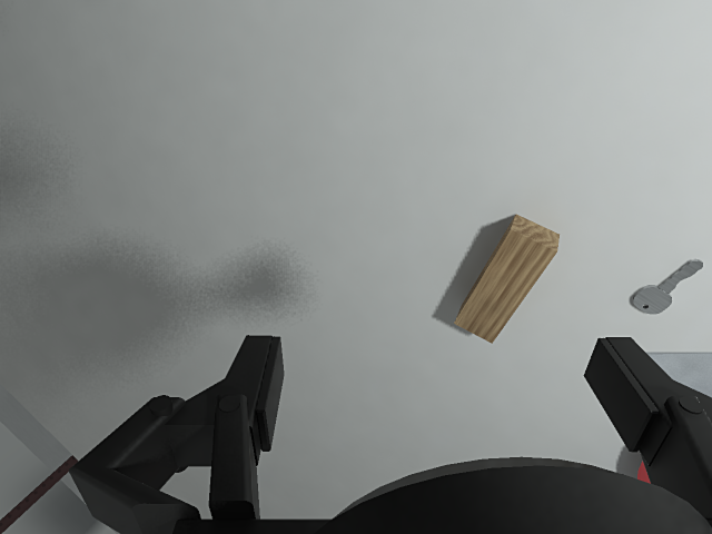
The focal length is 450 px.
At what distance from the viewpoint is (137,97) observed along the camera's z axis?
446 millimetres

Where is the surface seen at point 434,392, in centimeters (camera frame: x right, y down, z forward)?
(8.4, 13.3, 47.7)

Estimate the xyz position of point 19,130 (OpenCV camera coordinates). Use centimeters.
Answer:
(-41.6, -16.8, 55.2)

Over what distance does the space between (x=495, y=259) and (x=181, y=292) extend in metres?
0.409

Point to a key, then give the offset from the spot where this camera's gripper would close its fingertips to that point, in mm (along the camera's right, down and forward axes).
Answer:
[662,292], offset (200, -7, 199)

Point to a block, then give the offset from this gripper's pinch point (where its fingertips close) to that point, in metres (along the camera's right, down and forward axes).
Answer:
(507, 277), offset (0.093, -0.017, 0.216)

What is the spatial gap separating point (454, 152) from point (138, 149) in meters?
0.342

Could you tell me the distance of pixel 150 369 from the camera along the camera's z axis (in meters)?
0.717

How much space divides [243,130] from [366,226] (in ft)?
0.474

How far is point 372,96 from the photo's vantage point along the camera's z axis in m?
0.347

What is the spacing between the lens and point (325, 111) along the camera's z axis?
14.55 inches

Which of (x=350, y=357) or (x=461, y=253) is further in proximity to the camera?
(x=350, y=357)

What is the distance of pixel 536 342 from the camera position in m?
0.394

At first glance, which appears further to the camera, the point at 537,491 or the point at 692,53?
the point at 692,53

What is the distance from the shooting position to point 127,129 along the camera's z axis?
0.474 meters

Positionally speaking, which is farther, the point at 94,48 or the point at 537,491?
the point at 94,48

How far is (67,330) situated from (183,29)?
0.610 m

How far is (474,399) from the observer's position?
0.459 metres

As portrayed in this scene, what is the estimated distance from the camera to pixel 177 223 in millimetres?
515
